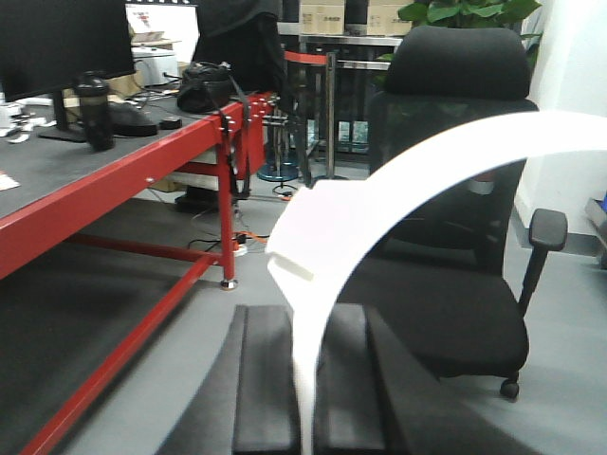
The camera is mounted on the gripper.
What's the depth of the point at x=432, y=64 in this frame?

1.37 m

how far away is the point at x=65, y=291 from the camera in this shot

2.09 m

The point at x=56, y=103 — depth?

1.24 m

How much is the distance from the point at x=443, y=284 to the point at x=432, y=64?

0.64 m

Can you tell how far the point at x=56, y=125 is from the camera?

1.30 m

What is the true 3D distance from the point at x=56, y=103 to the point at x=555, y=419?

1.74 m

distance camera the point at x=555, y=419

1.50 m

